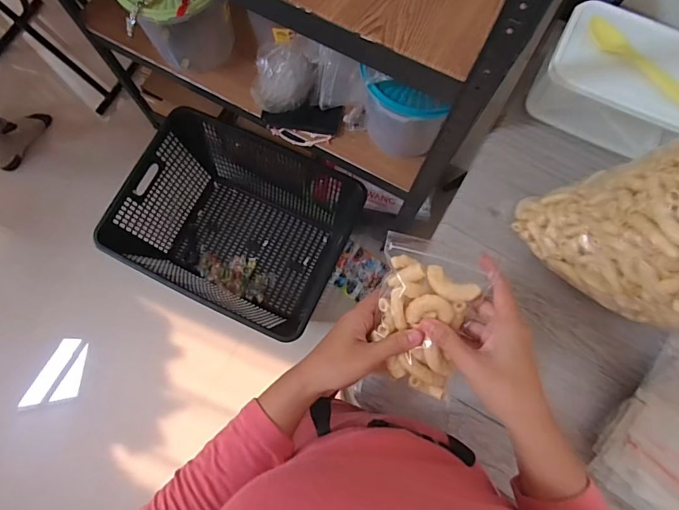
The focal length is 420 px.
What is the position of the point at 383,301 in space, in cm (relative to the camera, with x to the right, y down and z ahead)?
(4.0, 4.3, 39.9)

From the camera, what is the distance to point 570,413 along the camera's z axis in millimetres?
511

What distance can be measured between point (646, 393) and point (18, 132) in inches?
73.40

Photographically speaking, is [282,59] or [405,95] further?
[282,59]

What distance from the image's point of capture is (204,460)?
1.178ft

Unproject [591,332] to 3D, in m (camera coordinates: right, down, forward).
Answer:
(0.302, 0.092, 0.532)

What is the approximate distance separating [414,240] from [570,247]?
199mm

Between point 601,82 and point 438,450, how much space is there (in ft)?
1.503

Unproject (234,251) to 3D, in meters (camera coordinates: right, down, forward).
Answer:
(-0.351, -0.013, 1.364)

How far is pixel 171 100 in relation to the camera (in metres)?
1.235

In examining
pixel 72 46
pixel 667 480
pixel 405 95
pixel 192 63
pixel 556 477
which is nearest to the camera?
pixel 556 477

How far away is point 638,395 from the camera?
491mm

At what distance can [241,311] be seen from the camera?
128.6cm

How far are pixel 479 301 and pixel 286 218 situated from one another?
1.080 m

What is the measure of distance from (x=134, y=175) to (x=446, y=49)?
890mm

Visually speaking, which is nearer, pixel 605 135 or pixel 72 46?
pixel 605 135

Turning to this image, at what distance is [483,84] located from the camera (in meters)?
0.493

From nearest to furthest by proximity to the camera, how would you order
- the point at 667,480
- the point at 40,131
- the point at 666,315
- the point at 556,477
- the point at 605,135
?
the point at 556,477
the point at 666,315
the point at 667,480
the point at 605,135
the point at 40,131

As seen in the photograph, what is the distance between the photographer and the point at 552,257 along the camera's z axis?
1.660 ft

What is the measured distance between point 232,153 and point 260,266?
367 millimetres

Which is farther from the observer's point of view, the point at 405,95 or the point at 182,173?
the point at 182,173

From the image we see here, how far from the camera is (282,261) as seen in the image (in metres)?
1.368

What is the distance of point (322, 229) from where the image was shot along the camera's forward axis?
1386 millimetres
